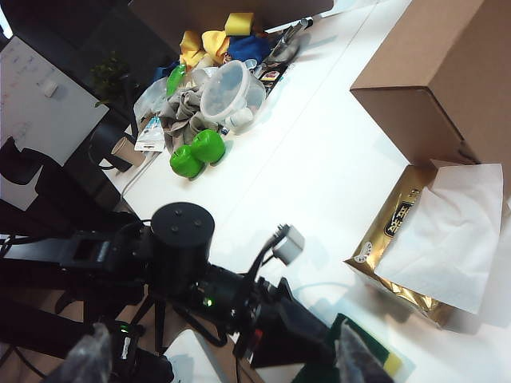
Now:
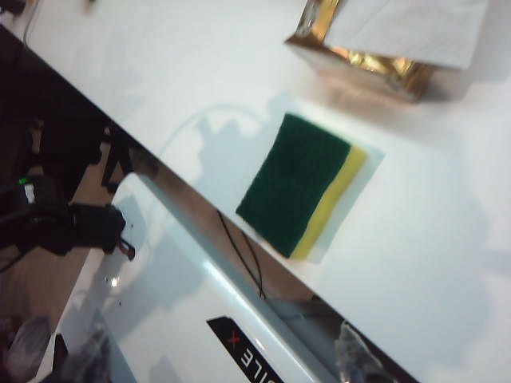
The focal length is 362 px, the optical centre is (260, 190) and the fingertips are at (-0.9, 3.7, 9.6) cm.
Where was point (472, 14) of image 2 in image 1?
[479, 278]
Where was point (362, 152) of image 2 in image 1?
[398, 360]
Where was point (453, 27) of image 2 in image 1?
[466, 284]
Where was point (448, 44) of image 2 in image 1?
[462, 294]
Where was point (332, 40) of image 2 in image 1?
[380, 272]
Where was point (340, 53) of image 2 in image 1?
[385, 282]
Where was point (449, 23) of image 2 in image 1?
[463, 281]
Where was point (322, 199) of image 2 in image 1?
out of view
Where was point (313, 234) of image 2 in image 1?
out of view
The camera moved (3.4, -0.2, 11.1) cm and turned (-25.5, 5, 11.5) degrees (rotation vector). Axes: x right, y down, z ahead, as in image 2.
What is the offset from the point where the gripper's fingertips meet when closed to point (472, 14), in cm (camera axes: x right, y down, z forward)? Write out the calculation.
Same point in image 1: (479, 278)
Lens distortion: small
With the camera's turn undone = (479, 278) rotated by (25.5, -5, -11.5) degrees = (438, 73)
Parallax in y = 73 - 14 = 59 px
Pixels from centre = 73 - 190 = -117 px
Depth = (focal length * move down - pixels from centre * move ahead) / parallax = (362 * (-0.2) - (-117) * 11.1) / 59 = (-72.4 - (-1298.7)) / 59 = 1226.3 / 59 = 20.8 cm
Right of the camera = (x - centre x) * depth / focal length = (472 - 260) * 20.8 / 362 = 12.2 cm
Down from the camera = (y - centre y) * depth / focal length = (14 - 190) * 20.8 / 362 = -10.1 cm
Offset = (right, down, depth) - fingertips = (12.2, -10.1, 20.8) - (-0.9, 3.7, 9.6) = (13.1, -13.8, 11.2) cm
Between the fingers? no
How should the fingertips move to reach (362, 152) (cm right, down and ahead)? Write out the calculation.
Same point in image 1: (398, 360)
Lens distortion: small, but there's too little parallax to triangulate reliably
Depth by eye ≈ 27.4 cm
Right of the camera = (x - centre x) * depth / focal length = (362 - 260) * 27.4 / 362 = 7.7 cm
Down from the camera = (y - centre y) * depth / focal length = (152 - 190) * 27.4 / 362 = -2.9 cm
Offset = (right, down, depth) - fingertips = (7.7, -2.9, 27.4) - (-0.9, 3.7, 9.6) = (8.6, -6.6, 17.8) cm
Between the fingers? no
